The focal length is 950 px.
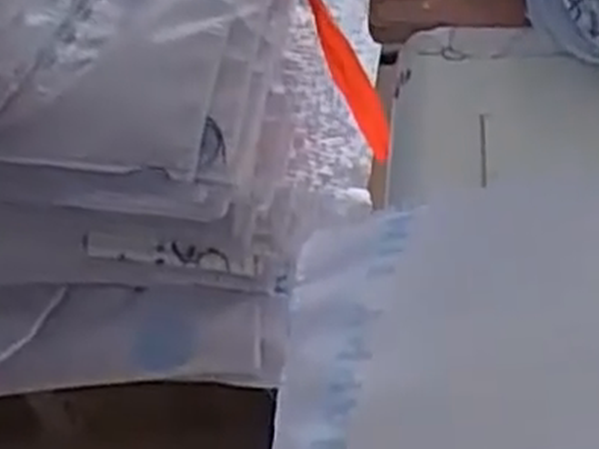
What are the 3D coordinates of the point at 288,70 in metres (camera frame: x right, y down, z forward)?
(-0.008, -0.136, 0.864)

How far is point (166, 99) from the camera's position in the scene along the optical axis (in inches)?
28.94

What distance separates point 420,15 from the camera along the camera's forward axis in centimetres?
62.6

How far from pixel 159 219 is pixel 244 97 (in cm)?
13.9

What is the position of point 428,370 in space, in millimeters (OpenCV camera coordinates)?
(58, 65, 435)

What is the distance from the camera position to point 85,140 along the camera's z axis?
0.725m

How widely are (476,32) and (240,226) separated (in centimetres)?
31.0

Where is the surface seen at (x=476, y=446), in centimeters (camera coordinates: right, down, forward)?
(7.5, 9.4, 40.9)

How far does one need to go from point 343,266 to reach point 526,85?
0.625ft

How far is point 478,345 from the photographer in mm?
436

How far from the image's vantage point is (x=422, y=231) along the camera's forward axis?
0.493 metres

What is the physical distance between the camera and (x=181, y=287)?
35.67 inches

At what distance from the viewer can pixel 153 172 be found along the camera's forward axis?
28.96 inches

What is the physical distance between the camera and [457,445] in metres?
0.412

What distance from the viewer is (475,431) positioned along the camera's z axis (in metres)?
0.412

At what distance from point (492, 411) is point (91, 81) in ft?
1.458
